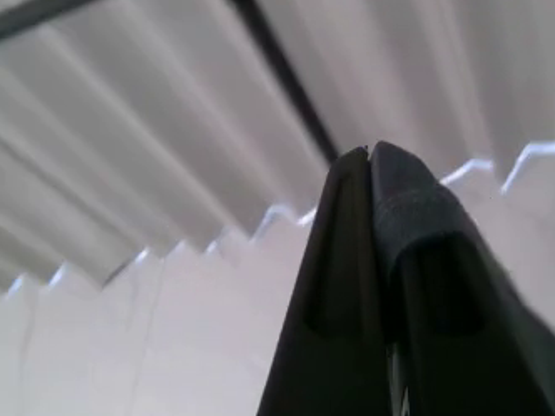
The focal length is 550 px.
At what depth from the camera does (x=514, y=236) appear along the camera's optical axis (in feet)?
4.339

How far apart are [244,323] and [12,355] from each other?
87.7 centimetres

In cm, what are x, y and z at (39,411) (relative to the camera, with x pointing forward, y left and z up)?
(173.0, 71.4, -61.6)

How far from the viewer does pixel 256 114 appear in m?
1.367

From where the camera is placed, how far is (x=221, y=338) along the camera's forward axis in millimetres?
1568

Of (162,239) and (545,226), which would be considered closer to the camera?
(545,226)

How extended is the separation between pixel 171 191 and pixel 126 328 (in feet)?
1.561

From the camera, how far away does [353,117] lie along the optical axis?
54.37 inches

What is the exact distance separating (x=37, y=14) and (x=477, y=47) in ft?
3.155

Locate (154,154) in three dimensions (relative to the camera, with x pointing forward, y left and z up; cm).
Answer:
(147.3, 32.3, 14.3)

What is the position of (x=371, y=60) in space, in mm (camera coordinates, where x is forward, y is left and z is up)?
(1222, -220, 339)

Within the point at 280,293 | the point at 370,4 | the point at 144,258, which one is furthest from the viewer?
the point at 144,258

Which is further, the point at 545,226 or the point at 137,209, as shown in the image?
the point at 137,209

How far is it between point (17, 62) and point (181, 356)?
0.887 m

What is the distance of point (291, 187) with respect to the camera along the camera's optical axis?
160.1 cm

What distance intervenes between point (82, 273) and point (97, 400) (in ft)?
1.378

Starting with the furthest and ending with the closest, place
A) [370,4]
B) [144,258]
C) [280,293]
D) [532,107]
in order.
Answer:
[144,258] > [280,293] > [532,107] > [370,4]

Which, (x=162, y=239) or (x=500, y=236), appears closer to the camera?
(x=500, y=236)

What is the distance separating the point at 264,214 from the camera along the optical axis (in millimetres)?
1707

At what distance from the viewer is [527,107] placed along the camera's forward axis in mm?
1289

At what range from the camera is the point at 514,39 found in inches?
44.43

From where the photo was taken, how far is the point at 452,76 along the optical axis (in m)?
1.225

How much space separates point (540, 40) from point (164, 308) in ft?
4.223
